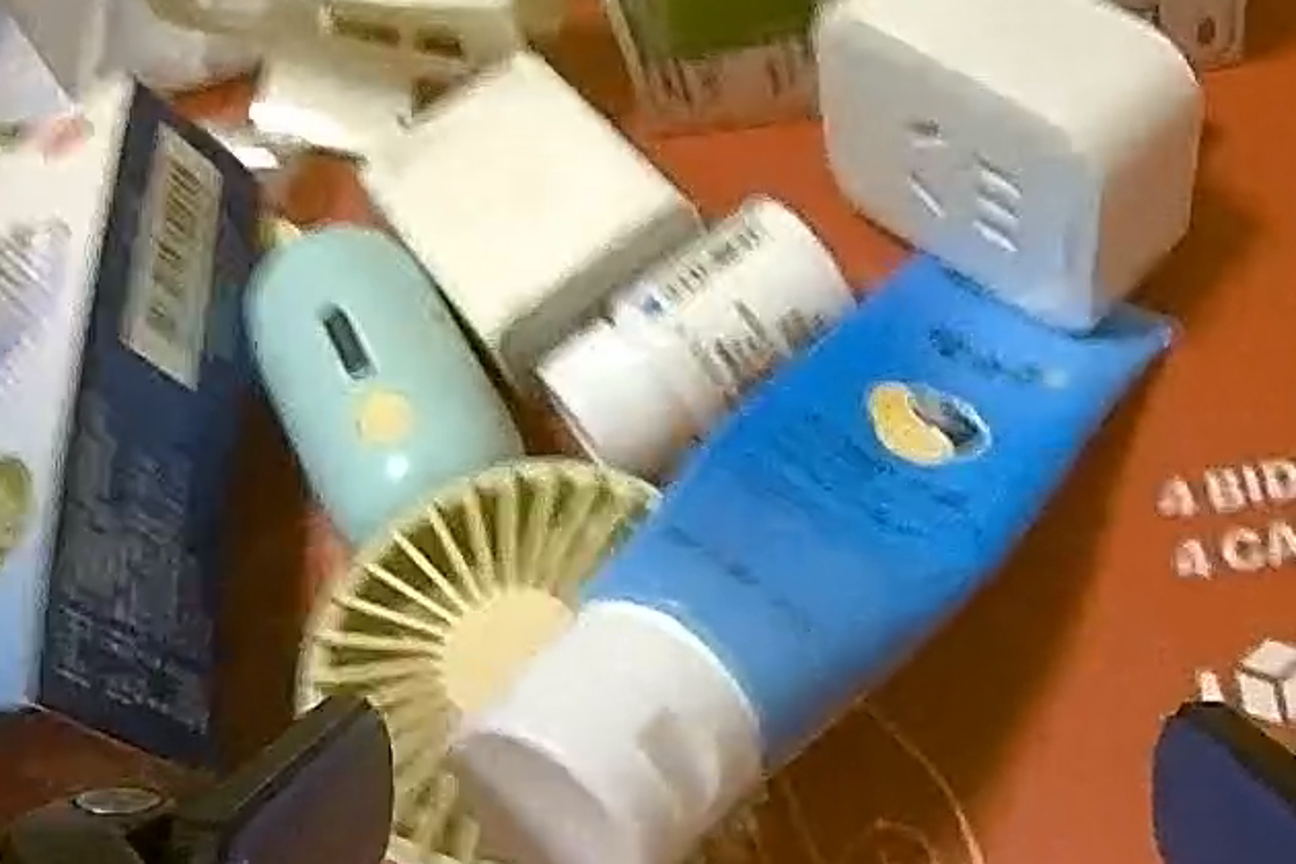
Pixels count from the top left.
<question>the blue hand cream tube located at (850, 509) broader than 60 millimeters
Return a boolean.</question>
<answer>False</answer>
<question>In this picture, how far from the camera is the blue hand cream tube located at (850, 509)? No need to be exact.</question>
<answer>Approximately 209 millimeters.</answer>
